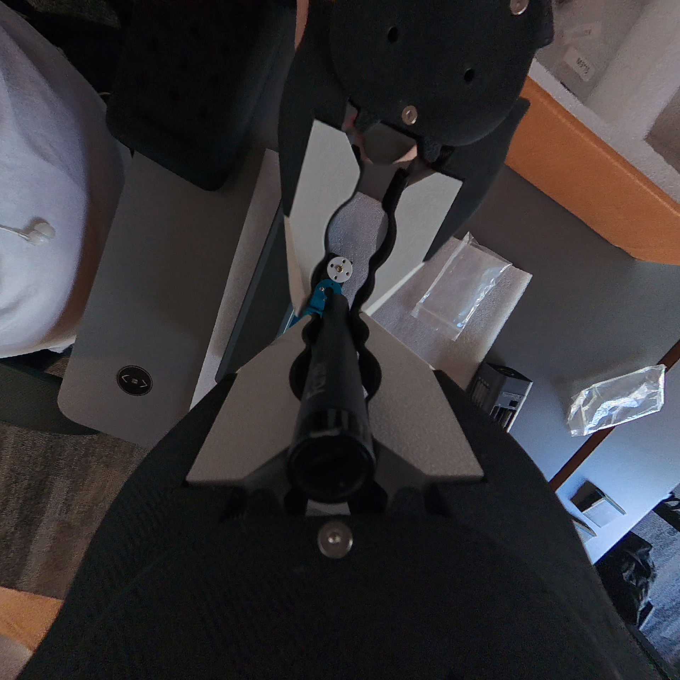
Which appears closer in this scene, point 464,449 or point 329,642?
point 329,642

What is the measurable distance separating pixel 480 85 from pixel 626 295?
330 millimetres

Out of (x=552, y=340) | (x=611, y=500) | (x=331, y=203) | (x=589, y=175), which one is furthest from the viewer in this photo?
(x=611, y=500)

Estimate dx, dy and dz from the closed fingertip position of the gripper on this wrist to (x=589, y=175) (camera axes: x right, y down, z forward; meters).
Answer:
(0.186, -0.108, 0.058)

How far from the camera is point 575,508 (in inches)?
15.82

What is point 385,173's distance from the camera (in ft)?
0.84

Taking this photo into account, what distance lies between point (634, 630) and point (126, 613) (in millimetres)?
1804

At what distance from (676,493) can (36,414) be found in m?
2.28

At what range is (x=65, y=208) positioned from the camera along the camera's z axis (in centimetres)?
24.9

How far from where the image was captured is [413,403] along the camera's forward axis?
83mm

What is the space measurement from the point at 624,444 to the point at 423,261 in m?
0.43

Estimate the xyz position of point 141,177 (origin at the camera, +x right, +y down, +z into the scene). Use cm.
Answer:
(-17.0, -13.9, 24.4)

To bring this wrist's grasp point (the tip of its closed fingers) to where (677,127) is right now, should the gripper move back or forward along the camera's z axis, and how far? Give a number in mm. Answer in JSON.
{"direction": "forward", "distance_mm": 77}

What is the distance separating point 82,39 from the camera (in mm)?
367

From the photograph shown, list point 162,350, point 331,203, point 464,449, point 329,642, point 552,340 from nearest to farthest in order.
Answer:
point 329,642
point 464,449
point 331,203
point 162,350
point 552,340

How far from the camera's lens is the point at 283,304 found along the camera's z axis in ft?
0.79

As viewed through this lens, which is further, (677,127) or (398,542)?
(677,127)

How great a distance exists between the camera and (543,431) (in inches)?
14.02

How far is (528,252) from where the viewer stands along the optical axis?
286 mm

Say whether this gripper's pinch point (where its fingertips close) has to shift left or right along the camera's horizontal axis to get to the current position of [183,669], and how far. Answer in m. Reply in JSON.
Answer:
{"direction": "left", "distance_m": 0.019}

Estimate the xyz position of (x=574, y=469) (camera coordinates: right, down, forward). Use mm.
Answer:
(312, 172, 380)

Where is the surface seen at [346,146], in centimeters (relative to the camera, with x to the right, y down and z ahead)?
(0.3, -8.0, 11.8)

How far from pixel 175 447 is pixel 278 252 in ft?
0.61

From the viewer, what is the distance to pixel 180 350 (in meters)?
0.29

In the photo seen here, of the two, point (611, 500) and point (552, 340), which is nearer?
point (552, 340)

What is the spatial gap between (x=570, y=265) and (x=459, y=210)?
9.45 inches

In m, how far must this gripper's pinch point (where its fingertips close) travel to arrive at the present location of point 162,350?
0.23
